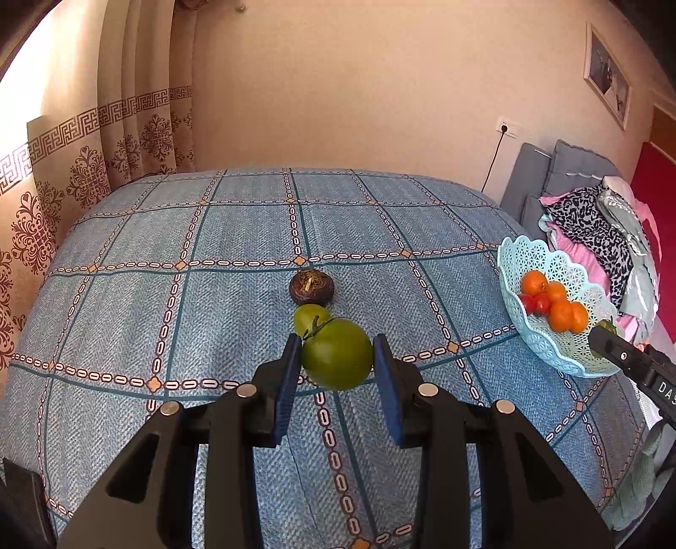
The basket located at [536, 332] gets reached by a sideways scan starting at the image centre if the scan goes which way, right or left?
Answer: right
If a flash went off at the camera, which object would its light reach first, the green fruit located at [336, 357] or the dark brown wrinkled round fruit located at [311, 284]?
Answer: the green fruit
